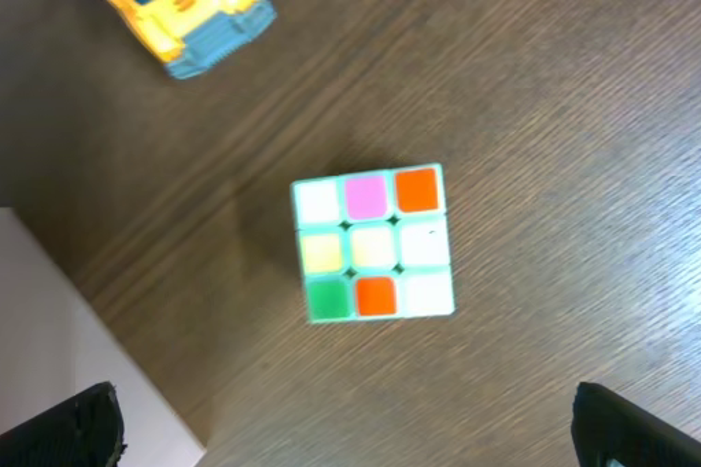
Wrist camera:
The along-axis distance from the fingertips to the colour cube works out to eight centimetres.
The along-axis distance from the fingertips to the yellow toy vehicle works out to fourteen centimetres.
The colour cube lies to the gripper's right.
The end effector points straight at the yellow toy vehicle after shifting six centimetres left and eight centimetres up.
